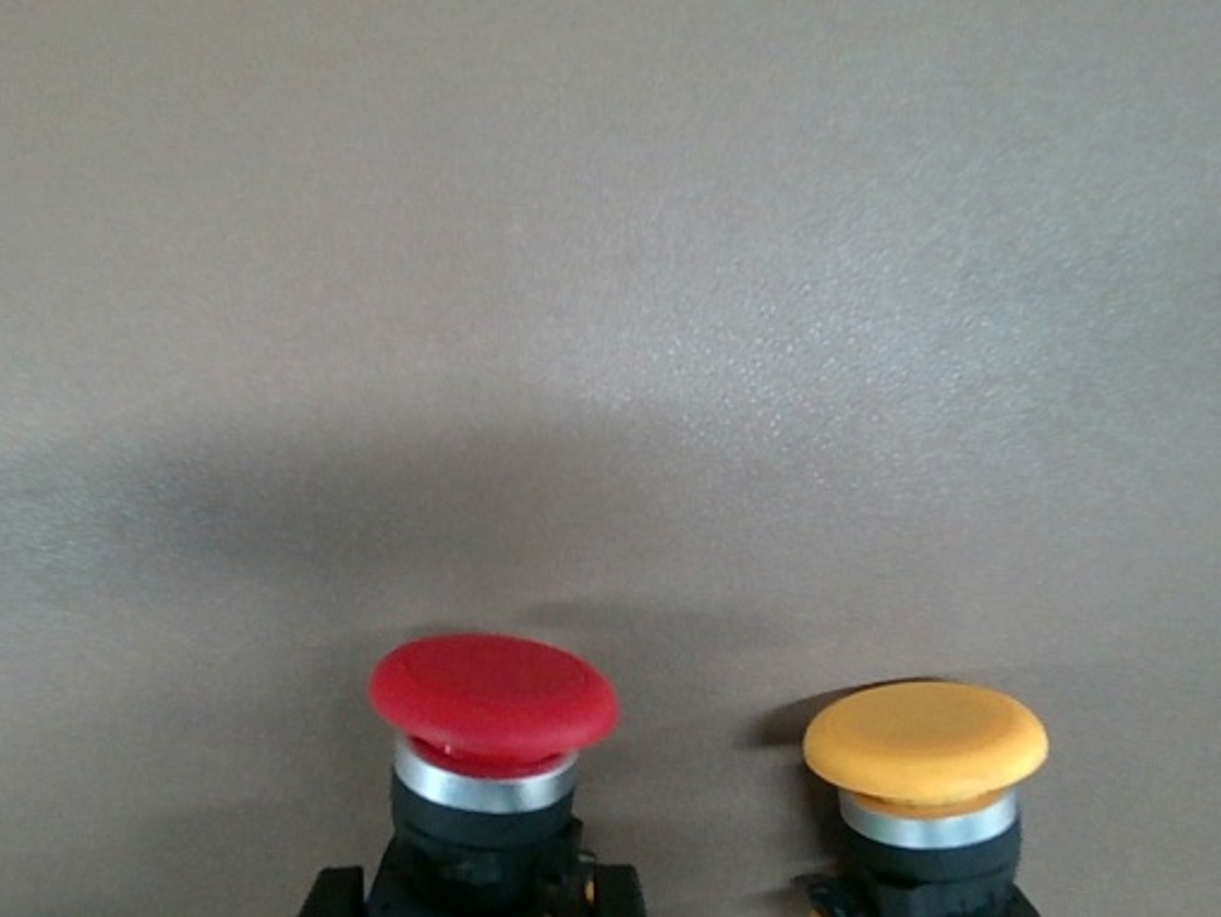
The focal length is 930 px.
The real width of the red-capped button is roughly 37 millimetres.
